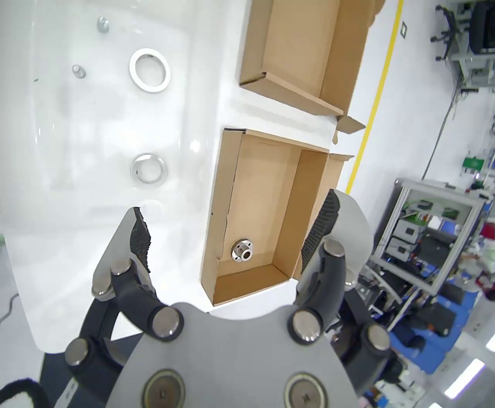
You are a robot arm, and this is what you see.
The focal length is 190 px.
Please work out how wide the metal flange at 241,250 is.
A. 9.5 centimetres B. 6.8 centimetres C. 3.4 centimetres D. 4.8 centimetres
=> D.
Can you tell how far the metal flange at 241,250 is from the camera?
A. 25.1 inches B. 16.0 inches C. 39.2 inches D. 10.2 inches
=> B.
